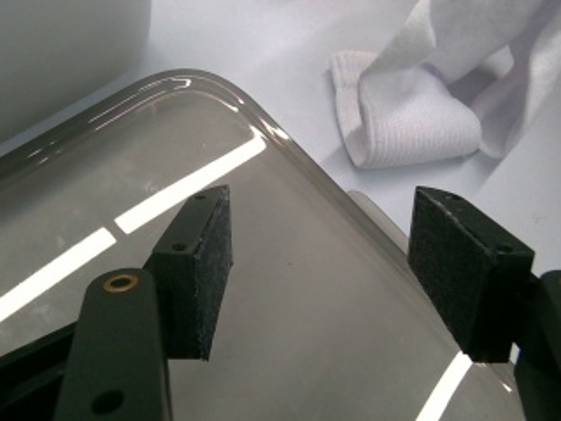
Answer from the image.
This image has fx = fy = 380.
The distance from the shiny metal tray located at [88, 202] to the spot at [407, 92] is 5.7 in.
From where the picture was taken, the shiny metal tray located at [88, 202] is about 5.7 in away.
From the lens, the spot at [25, 25] is about 4.4 in away.
Between the spot at [467, 255] and the spot at [547, 20], the distance is 5.7 in.
The direct distance between the spot at [181, 190] and the spot at [92, 32] works out to 2.5 in.
In camera coordinates, the spot at [92, 32] has a depth of 5.2 in.
In camera coordinates, the spot at [547, 20] has a depth of 6.3 in.
